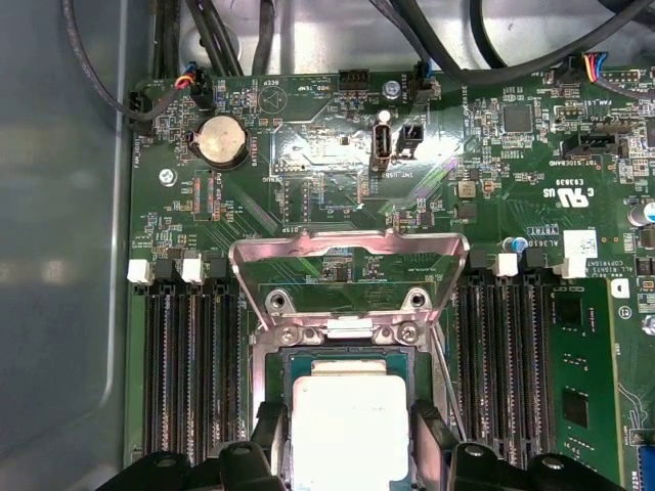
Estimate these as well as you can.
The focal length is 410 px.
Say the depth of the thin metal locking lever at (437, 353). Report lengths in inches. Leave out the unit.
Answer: 6.2
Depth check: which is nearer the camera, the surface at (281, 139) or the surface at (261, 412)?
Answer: surface at (261, 412)
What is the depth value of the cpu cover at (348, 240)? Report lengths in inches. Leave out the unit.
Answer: 6.4
